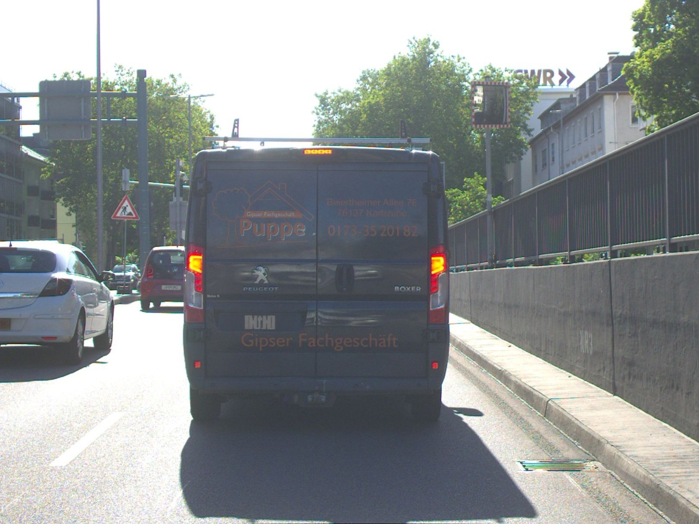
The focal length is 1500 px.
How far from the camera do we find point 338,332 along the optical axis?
1102 cm

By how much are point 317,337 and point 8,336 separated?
6.37 m

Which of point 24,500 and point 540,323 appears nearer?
point 24,500

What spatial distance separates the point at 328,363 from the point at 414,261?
3.21 feet

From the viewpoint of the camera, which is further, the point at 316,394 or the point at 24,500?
the point at 316,394

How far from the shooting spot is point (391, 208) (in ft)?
36.2

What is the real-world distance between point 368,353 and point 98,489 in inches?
108

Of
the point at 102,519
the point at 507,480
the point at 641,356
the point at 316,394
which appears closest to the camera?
the point at 102,519

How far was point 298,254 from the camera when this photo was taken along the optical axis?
11.0m

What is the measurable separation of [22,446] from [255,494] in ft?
8.51

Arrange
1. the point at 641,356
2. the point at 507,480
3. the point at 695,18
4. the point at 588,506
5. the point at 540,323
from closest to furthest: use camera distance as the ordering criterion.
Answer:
the point at 588,506, the point at 507,480, the point at 641,356, the point at 540,323, the point at 695,18

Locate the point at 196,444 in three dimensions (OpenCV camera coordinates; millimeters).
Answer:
(-1109, 1321, 10890)

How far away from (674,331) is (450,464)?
190cm

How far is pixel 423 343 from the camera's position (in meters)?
11.0

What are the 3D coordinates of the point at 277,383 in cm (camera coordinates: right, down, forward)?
(-53, 89, 1107)

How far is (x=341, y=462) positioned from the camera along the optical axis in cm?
998

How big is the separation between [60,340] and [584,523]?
9666mm

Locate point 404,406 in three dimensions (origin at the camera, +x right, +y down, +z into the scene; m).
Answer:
(0.41, 1.08, 11.20)

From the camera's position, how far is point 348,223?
36.1 ft

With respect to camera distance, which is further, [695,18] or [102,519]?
[695,18]

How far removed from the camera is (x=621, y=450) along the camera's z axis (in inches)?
382

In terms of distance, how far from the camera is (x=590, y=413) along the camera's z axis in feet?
37.8

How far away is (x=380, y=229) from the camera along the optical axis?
11035mm
